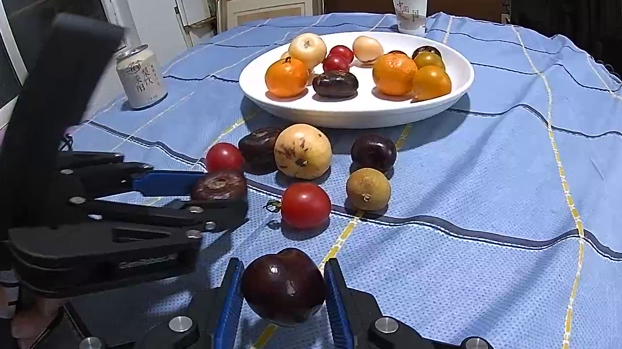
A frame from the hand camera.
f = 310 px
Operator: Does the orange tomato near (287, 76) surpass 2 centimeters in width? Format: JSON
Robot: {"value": true}
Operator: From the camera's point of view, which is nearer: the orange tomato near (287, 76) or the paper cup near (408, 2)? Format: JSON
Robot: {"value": "orange tomato"}
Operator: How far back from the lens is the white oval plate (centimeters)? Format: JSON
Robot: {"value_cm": 21.5}
